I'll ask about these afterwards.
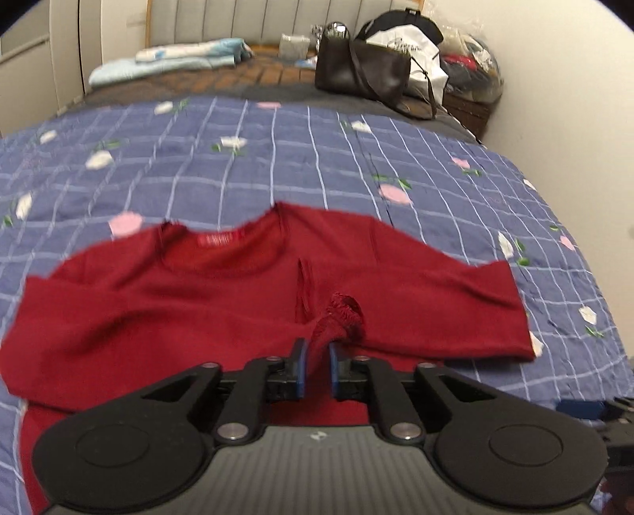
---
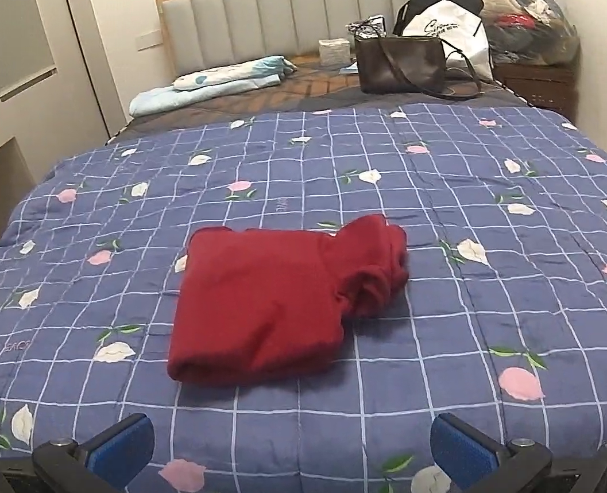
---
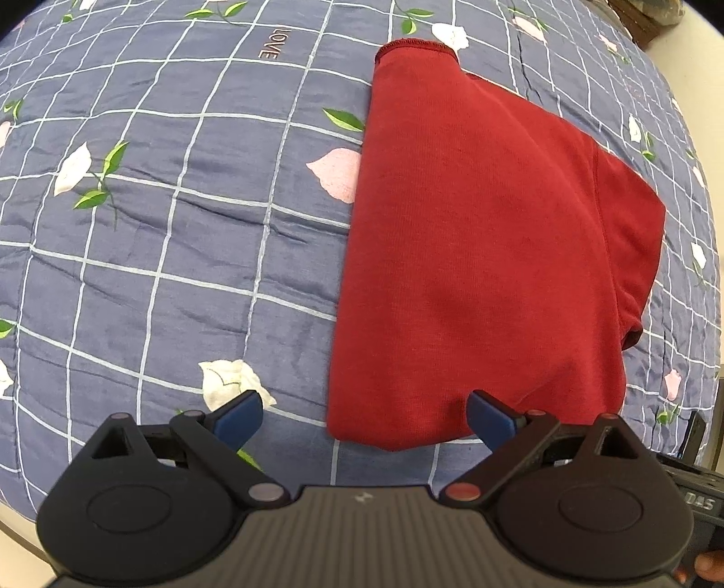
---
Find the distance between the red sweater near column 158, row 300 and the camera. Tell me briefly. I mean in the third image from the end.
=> Maybe 25.1 cm.
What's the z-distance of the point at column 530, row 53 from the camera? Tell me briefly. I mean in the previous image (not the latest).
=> The camera is 180.7 cm from the point at column 530, row 53.
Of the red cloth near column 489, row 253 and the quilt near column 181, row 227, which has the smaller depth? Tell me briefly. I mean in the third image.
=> Going with the red cloth.
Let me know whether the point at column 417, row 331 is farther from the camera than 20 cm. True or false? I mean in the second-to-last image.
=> true
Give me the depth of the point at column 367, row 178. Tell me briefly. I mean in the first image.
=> 44.1 cm, roughly.
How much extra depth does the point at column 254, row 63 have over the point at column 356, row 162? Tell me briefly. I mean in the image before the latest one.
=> It's 78.3 cm deeper.
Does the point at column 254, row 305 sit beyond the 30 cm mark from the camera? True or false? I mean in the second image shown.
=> true
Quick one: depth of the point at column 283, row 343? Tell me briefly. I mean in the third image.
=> Depth: 20.9 cm.
